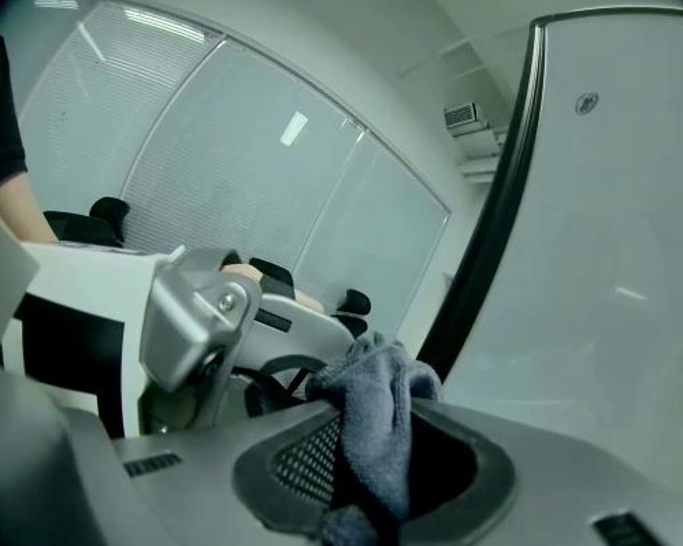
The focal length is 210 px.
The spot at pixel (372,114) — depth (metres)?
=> 1.34
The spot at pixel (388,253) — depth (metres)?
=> 1.68
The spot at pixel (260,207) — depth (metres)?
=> 1.22
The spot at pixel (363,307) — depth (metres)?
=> 1.58
